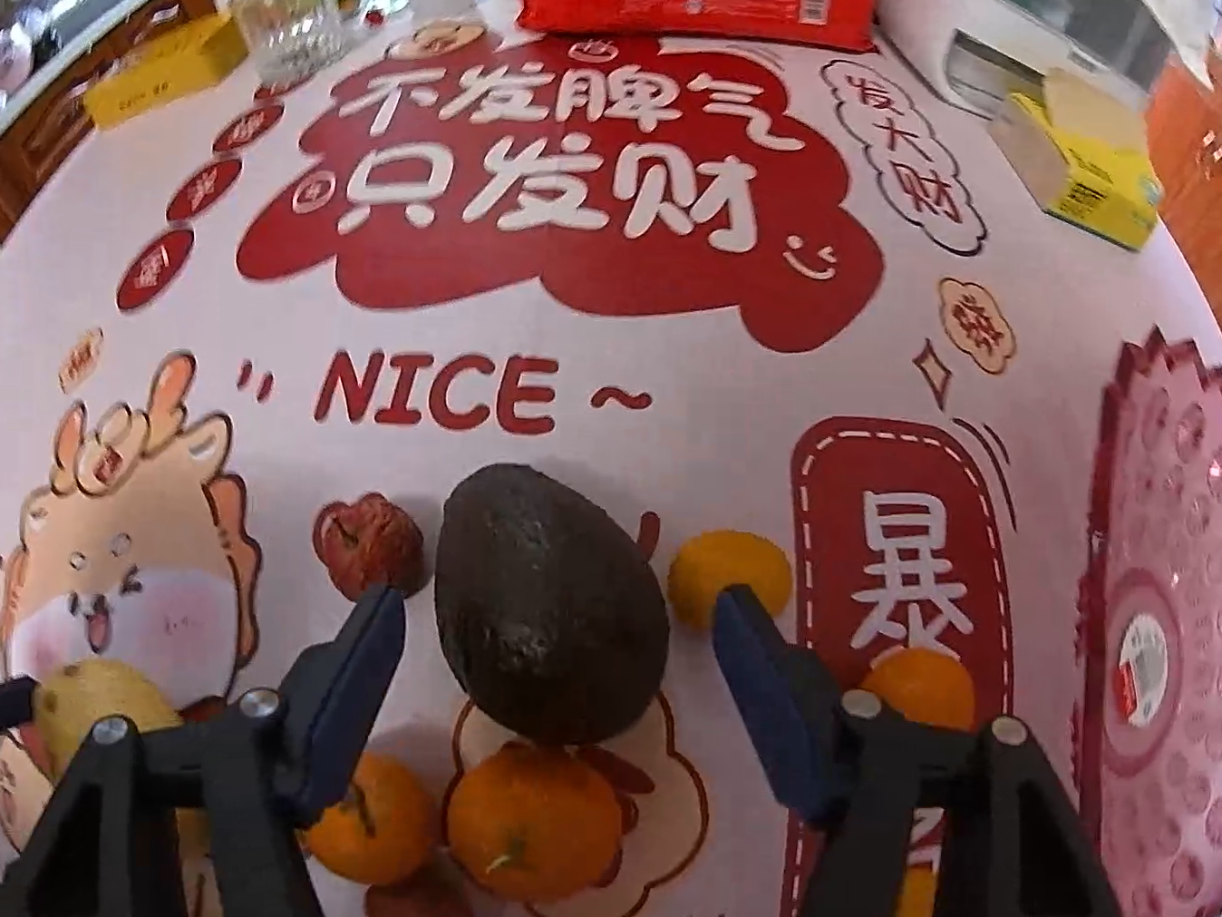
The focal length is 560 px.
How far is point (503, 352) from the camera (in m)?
0.205
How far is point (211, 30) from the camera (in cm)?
31.9
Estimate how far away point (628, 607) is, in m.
0.120
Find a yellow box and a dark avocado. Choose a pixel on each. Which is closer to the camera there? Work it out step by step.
Yellow box: pixel (186, 61), depth ≈ 31.8 cm
Dark avocado: pixel (548, 605), depth ≈ 11.6 cm
Compare the depths: 11.6 < 31.8
Answer: dark avocado
